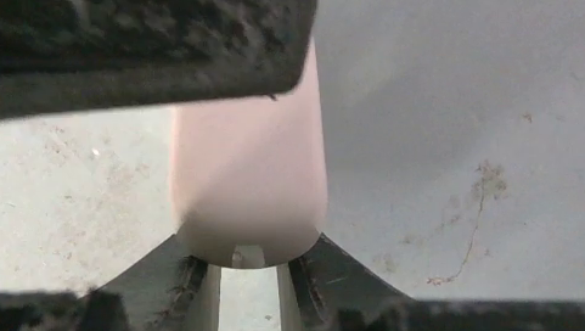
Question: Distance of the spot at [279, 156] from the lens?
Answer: Roughly 93 millimetres.

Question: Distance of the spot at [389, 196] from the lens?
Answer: Roughly 165 millimetres.

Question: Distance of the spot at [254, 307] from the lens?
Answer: Roughly 161 millimetres.

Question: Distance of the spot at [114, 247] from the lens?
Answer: Roughly 159 millimetres.

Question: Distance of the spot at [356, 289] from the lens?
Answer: Roughly 83 millimetres.

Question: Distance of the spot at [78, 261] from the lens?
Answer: Roughly 158 millimetres.

